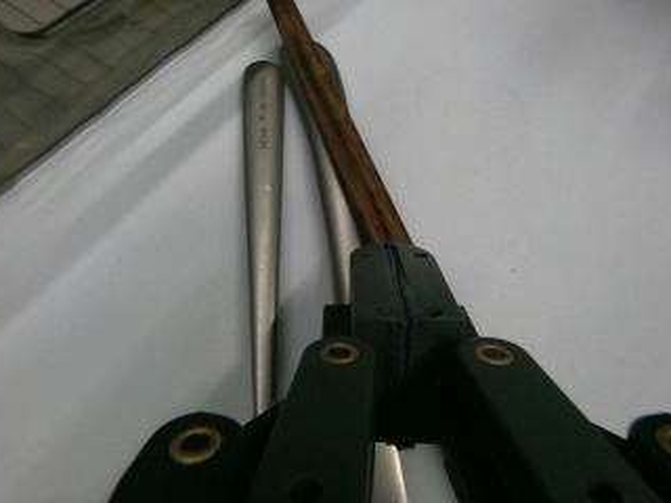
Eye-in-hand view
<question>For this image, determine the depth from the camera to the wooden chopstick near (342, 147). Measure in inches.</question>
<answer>5.2</answer>
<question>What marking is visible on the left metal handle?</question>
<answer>There is a line of small engraved characters near its upper end.</answer>
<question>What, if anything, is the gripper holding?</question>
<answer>A brown wooden stick</answer>
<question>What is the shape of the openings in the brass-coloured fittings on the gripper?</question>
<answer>Round</answer>
